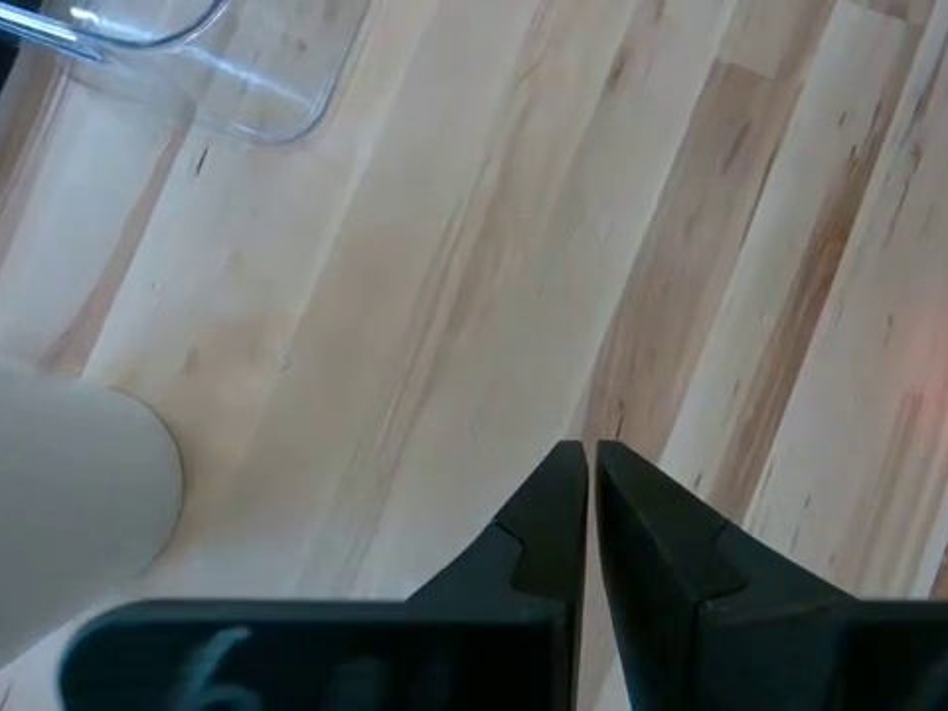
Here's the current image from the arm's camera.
Centering the tool tip on the white pot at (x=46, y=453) calls for a sideways translation of 16.8 centimetres to the left.
The white pot sits 20.3 centimetres from the camera.
